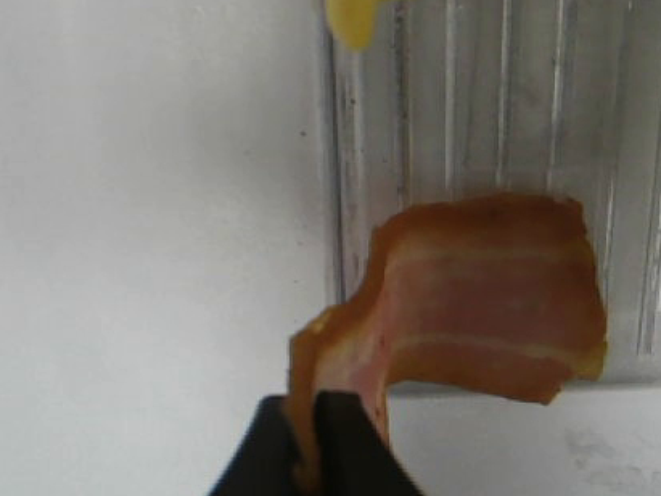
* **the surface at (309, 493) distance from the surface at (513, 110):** 4 inches
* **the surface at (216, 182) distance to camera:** 7 inches
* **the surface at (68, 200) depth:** 7 inches
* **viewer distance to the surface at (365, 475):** 4 inches
